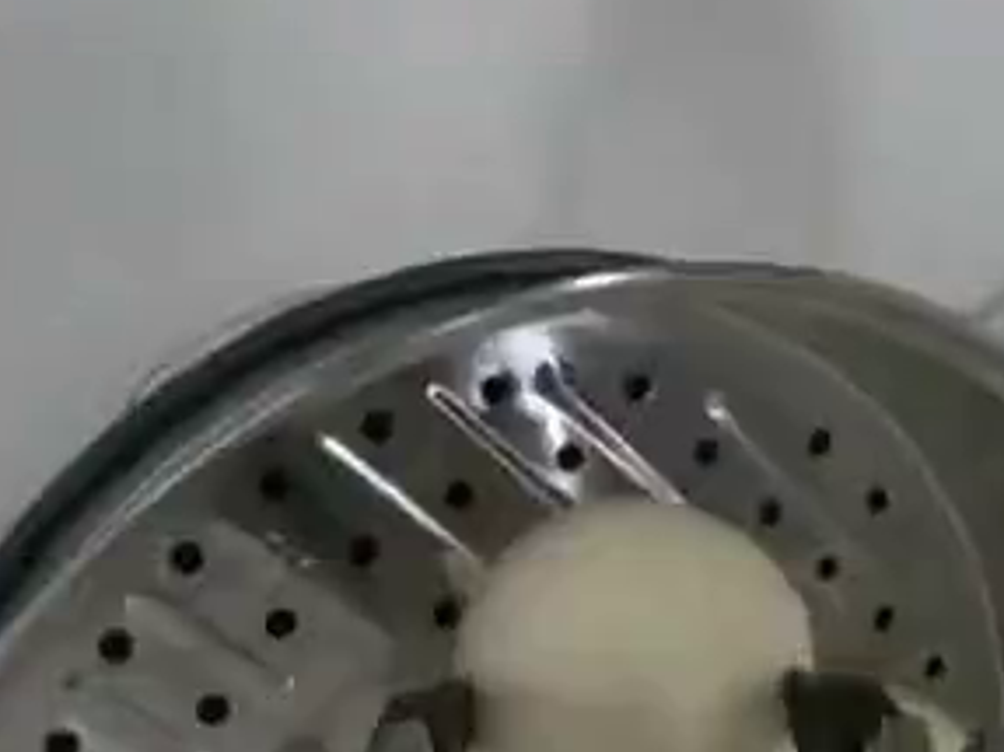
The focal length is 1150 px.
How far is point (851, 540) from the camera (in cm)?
29.8
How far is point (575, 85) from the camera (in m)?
0.409
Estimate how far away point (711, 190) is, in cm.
43.6
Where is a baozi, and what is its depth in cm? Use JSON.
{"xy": [631, 652], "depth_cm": 20.0}
